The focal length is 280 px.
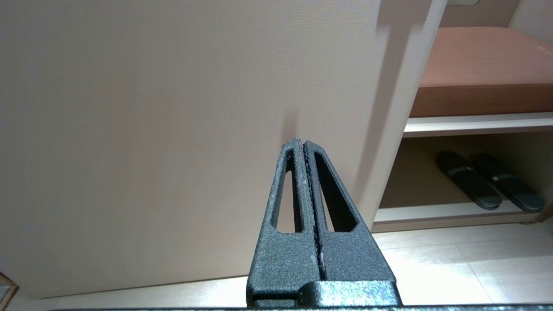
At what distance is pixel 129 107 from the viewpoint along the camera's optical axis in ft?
1.459

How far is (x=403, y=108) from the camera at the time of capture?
507 millimetres

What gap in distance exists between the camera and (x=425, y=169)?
1045mm

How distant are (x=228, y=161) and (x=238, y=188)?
76mm

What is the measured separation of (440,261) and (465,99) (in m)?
0.488

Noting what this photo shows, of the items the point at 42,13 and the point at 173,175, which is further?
the point at 173,175

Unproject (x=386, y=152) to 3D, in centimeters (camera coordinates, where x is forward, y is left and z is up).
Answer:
(56.8, -22.3, 1.4)

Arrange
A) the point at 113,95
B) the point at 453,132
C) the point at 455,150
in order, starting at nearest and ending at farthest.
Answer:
the point at 113,95 < the point at 453,132 < the point at 455,150

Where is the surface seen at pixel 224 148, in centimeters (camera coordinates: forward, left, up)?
(51.8, 9.5, 2.0)

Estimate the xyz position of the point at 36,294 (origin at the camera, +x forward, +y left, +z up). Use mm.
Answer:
(748, 639, -361)

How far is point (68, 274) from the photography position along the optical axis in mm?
711

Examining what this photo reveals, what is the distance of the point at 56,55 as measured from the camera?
0.385 metres

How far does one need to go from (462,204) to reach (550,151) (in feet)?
0.990

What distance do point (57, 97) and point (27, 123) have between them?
0.247 feet

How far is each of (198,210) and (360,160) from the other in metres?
0.363

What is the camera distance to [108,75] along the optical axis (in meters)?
0.410

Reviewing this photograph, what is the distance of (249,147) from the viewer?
52.3 centimetres

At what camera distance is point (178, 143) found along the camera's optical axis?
1.634ft

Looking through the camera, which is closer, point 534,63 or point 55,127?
point 55,127

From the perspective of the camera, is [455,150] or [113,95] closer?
[113,95]

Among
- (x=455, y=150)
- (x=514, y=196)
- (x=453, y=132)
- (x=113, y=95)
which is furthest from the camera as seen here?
(x=455, y=150)

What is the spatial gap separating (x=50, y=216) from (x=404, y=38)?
2.421 ft

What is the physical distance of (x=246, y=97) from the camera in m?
0.459
